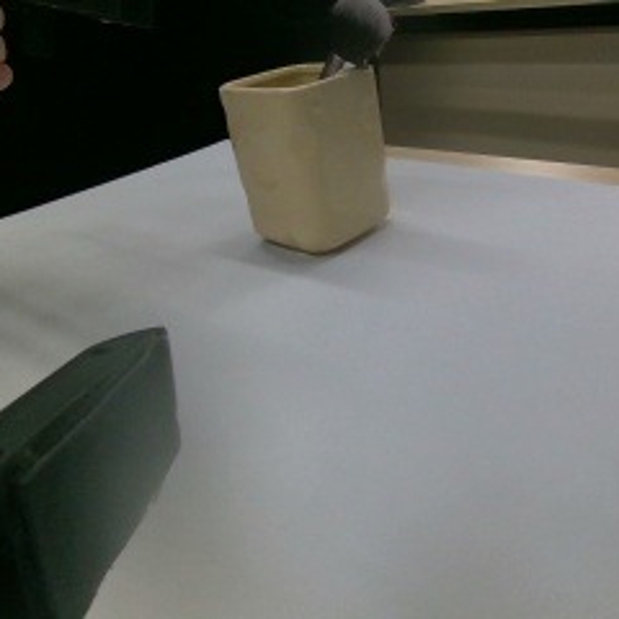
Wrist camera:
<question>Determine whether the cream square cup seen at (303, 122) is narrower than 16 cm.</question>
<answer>Yep.</answer>
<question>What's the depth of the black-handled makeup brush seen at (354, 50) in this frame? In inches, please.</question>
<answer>~14 in.</answer>
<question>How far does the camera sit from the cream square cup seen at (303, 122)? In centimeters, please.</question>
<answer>~33 cm.</answer>
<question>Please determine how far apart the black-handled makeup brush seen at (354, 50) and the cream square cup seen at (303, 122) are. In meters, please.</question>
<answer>~0.06 m.</answer>
